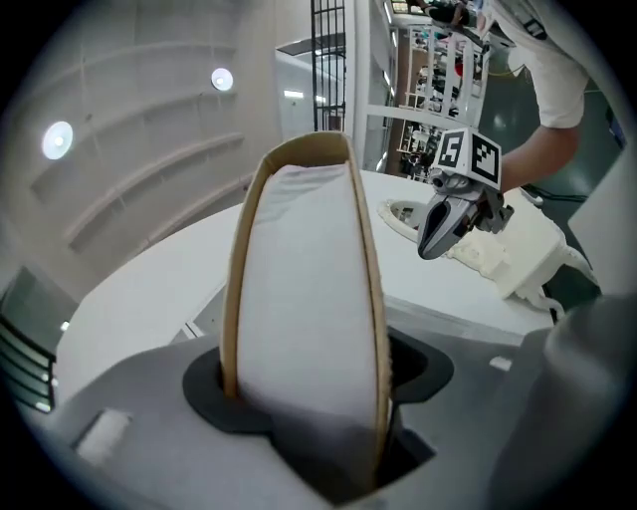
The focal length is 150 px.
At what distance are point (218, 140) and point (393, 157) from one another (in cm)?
574.9

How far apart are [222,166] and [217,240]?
102.02 inches

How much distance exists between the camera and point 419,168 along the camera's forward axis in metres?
3.669

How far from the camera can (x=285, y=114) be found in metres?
2.503

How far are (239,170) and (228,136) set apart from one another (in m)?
0.749

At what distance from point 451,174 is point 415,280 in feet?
1.957

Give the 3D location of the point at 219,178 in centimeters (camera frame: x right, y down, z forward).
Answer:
(-201.5, -146.3, 248.5)

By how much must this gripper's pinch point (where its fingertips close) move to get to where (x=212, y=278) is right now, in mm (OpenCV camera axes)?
(-537, 75, 527)

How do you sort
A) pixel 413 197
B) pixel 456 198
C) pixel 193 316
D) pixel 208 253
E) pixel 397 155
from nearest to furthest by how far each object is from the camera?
pixel 456 198, pixel 193 316, pixel 208 253, pixel 413 197, pixel 397 155

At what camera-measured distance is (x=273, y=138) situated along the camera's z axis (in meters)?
2.887

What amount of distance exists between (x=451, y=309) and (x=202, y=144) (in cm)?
363.3

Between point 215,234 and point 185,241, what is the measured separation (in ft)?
0.841

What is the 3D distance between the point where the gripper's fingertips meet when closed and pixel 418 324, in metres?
0.323

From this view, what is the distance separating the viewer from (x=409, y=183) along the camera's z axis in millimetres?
1474

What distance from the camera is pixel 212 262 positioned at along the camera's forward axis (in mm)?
710

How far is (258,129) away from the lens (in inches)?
99.43

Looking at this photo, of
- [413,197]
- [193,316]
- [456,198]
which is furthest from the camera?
[413,197]

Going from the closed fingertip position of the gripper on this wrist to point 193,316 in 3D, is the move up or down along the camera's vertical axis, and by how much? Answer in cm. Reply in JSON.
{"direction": "down", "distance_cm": 10.2}

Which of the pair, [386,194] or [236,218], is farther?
[386,194]

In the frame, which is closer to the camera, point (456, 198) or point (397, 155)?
point (456, 198)

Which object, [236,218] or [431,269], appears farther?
[236,218]

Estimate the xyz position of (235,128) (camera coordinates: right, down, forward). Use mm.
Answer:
(-1655, -2395, 2193)

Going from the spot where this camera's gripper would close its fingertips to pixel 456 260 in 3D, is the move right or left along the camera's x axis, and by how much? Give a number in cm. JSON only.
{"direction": "right", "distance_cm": 78.8}

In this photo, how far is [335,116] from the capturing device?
7.947 ft

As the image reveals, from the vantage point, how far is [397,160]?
16.145ft

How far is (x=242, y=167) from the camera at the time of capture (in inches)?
110.57

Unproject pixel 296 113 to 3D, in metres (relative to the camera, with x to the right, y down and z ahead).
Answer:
(-0.555, -3.145, 2.647)
